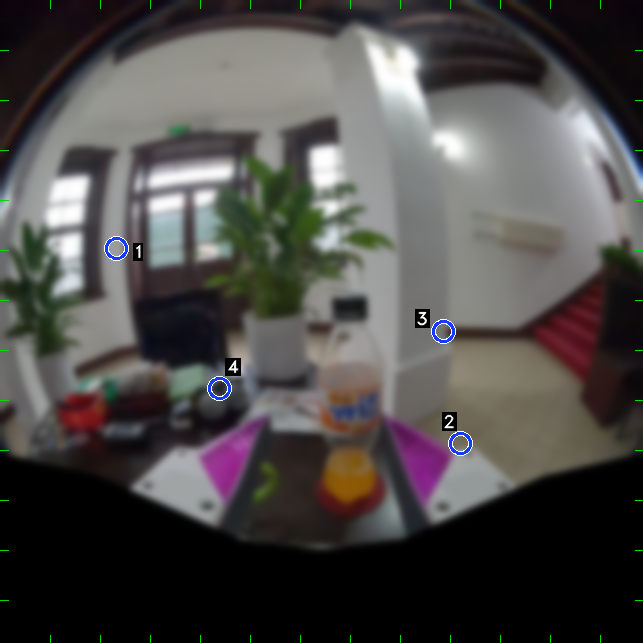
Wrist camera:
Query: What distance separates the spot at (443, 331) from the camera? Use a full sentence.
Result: The spot at (443, 331) appears at a camera distance of 134.6cm.
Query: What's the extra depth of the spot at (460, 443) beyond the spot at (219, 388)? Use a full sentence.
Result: How much farther the spot at (460, 443) is than the spot at (219, 388) from the camera: 61.7cm.
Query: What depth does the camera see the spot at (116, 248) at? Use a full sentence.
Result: In camera coordinates, the spot at (116, 248) has a depth of 237.3cm.
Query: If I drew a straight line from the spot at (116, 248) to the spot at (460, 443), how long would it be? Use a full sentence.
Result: The vector from the spot at (116, 248) to the spot at (460, 443) has a length of 409.1cm.
